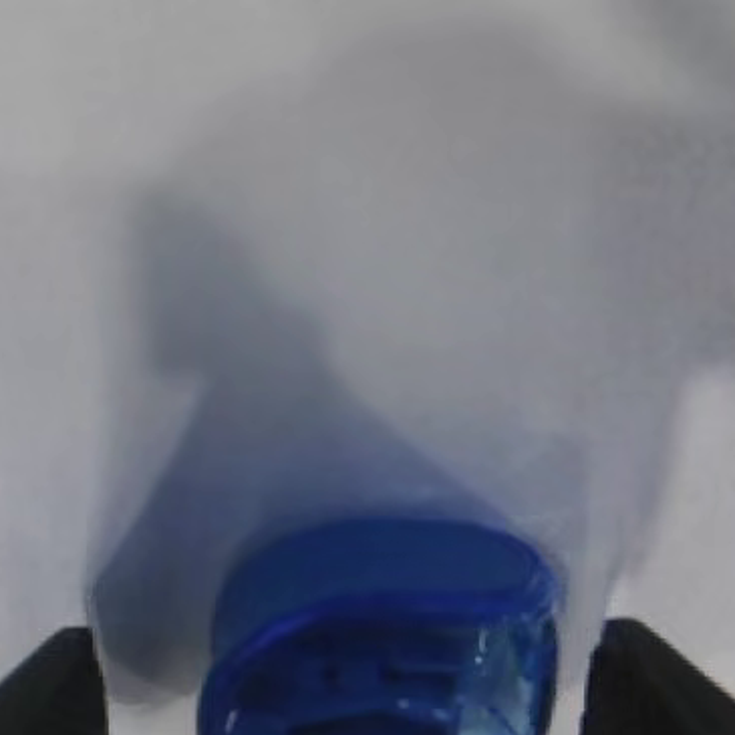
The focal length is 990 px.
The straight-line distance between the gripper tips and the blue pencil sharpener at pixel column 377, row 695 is 1.4 cm.
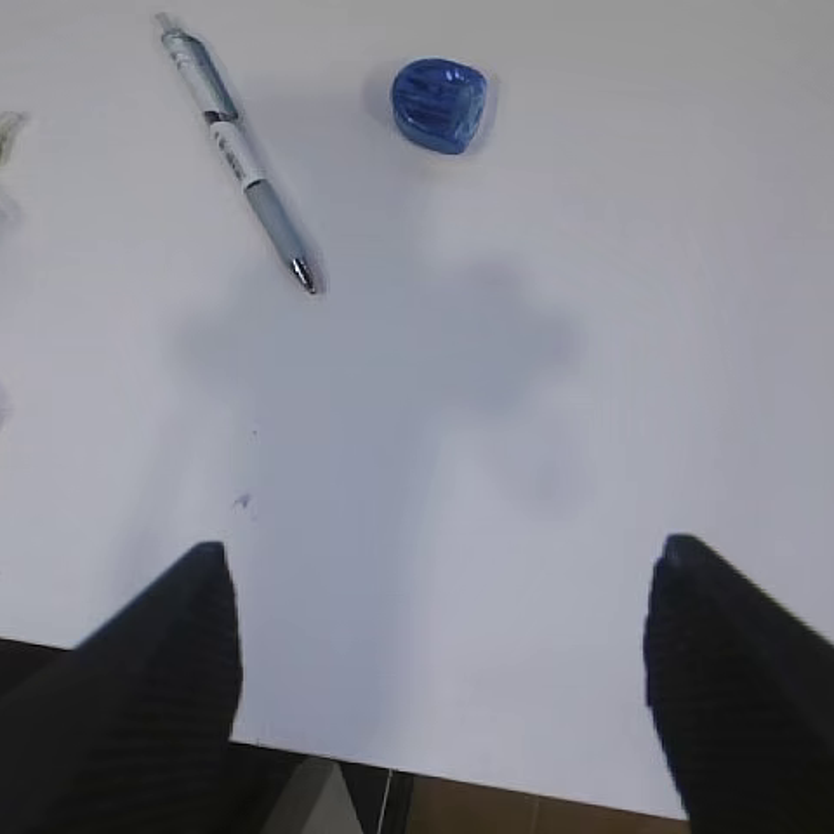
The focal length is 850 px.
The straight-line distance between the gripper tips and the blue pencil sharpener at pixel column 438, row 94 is 30.1 cm.
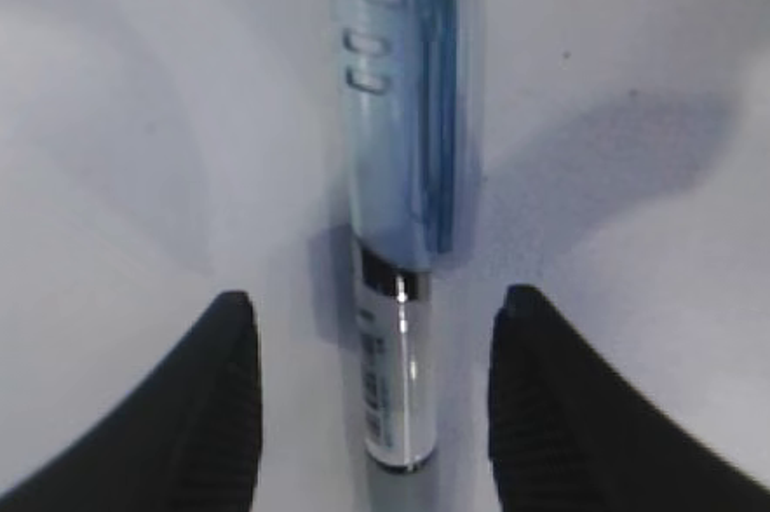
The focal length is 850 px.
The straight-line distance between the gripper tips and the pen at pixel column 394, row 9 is 4.4 cm.
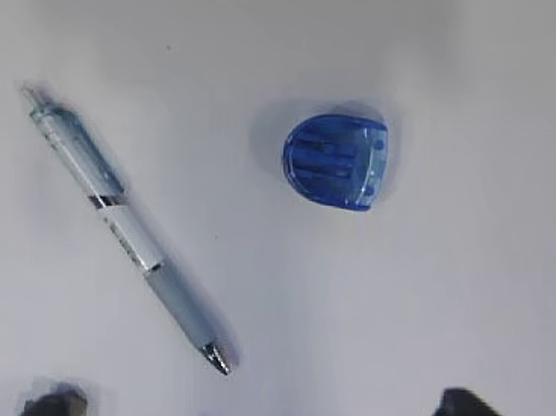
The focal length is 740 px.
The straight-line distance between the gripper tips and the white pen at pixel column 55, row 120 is 22.5 cm.
